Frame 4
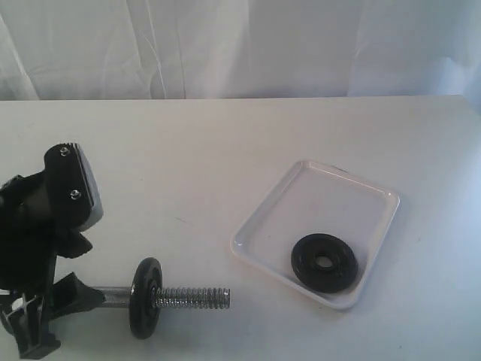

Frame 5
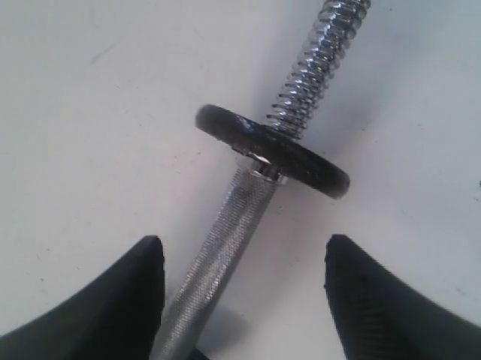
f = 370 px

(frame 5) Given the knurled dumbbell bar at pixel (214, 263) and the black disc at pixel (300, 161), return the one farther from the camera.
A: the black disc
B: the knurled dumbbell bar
B
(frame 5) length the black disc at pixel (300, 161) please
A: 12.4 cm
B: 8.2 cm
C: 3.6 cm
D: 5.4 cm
B
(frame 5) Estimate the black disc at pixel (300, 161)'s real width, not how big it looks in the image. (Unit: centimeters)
1.4 cm
